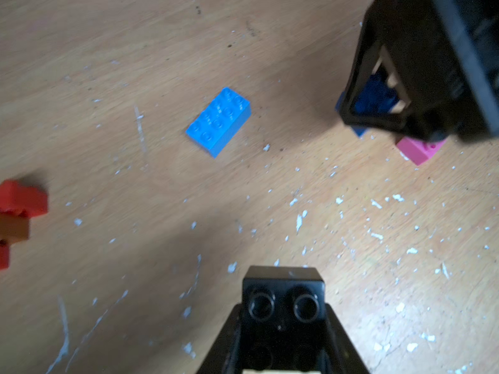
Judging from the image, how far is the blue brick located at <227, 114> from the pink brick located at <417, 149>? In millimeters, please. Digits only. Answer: 192
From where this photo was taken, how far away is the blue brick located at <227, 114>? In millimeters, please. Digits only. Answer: 209
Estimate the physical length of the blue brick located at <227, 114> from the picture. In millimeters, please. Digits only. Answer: 61
